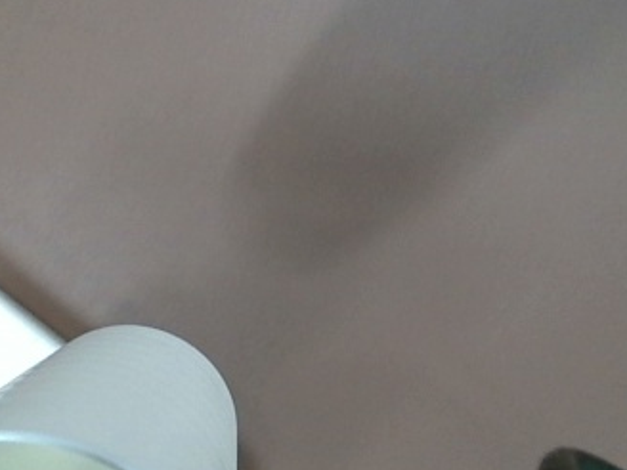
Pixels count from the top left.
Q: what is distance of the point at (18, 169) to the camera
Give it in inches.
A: Around 11.1 in.
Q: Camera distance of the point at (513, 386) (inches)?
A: Around 12.0 in.
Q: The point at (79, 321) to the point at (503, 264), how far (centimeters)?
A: Around 17.2 cm.
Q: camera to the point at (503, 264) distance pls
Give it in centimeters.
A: Around 29.0 cm.
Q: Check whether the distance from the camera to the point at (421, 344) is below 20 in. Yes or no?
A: Yes.
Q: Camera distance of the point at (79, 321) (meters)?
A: Around 0.299 m.
